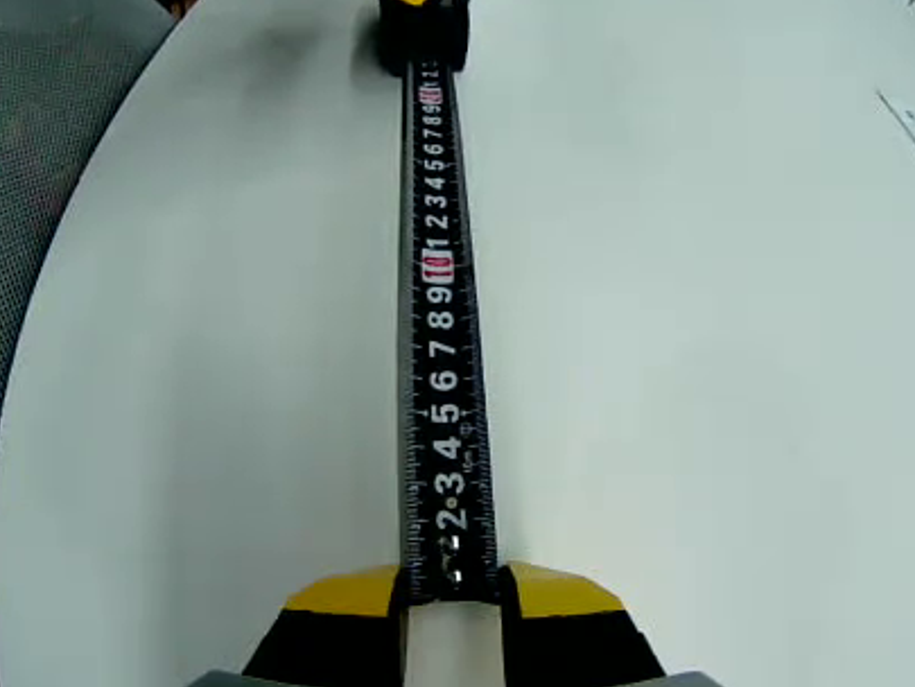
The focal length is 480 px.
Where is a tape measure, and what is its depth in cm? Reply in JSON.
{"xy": [450, 538], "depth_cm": 11.4}
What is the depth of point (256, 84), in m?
0.239
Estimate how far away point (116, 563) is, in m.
0.134
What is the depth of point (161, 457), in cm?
15.1
